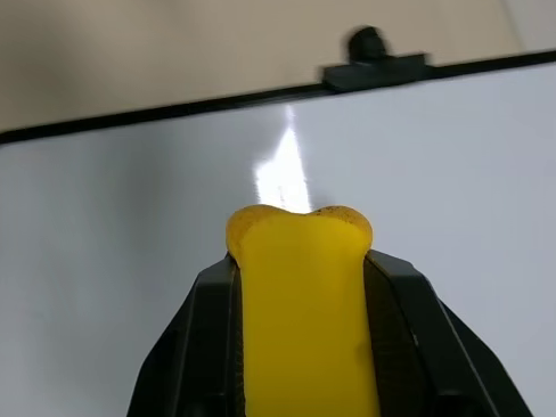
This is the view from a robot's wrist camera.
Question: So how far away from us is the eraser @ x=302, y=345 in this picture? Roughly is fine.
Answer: Around 8 centimetres

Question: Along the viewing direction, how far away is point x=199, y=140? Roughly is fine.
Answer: Around 13 centimetres

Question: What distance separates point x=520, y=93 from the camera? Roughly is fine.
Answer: Around 14 centimetres

